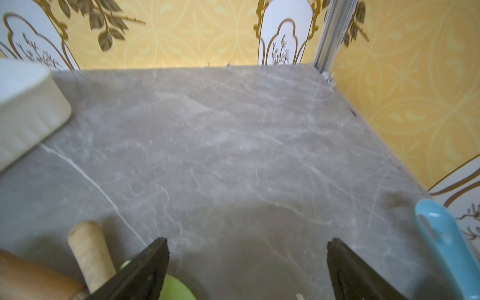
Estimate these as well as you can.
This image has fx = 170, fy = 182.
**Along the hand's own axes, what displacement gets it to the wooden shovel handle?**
Left 0.129 m, then down 0.046 m, then forward 0.027 m.

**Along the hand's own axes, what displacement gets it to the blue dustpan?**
Right 0.176 m, then down 0.051 m, then forward 0.037 m.

